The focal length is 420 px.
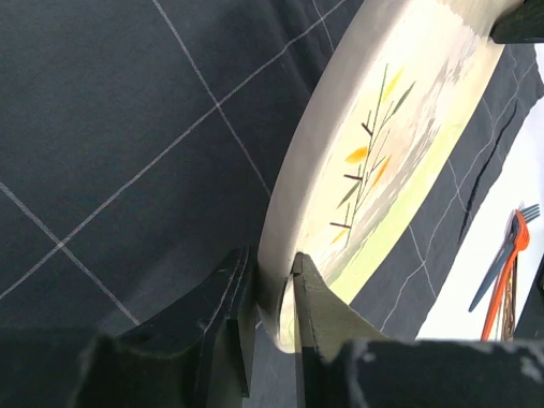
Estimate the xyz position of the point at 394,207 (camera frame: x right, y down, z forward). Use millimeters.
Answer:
(66, 2, 223)

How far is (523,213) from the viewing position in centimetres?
47.4

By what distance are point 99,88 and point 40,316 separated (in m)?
0.08

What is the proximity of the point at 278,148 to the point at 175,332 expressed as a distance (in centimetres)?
15.0

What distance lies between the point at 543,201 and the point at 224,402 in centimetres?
59.9

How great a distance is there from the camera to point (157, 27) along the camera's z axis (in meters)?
0.17

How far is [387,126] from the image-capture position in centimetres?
16.5

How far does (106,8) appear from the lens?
0.504 ft

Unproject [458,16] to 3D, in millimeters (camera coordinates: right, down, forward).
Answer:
(80, -80, 177)

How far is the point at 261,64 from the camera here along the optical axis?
205 millimetres

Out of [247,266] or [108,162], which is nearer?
[247,266]

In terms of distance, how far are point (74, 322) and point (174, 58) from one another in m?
0.11

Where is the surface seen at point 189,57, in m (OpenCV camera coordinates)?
(-0.034, -0.061, 0.178)

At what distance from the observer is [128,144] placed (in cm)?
16.2

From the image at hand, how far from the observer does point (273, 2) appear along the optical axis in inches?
8.20

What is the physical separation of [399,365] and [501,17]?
0.24 metres

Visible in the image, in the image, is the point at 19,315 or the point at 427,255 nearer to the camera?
the point at 19,315

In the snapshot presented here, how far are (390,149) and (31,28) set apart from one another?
0.14 metres

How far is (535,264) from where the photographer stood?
53.9cm

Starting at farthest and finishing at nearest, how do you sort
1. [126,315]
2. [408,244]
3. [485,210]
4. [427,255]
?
1. [485,210]
2. [427,255]
3. [408,244]
4. [126,315]

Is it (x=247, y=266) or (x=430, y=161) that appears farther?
(x=430, y=161)

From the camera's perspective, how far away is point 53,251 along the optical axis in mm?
145

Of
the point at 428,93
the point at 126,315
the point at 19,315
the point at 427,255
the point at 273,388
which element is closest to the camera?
the point at 19,315
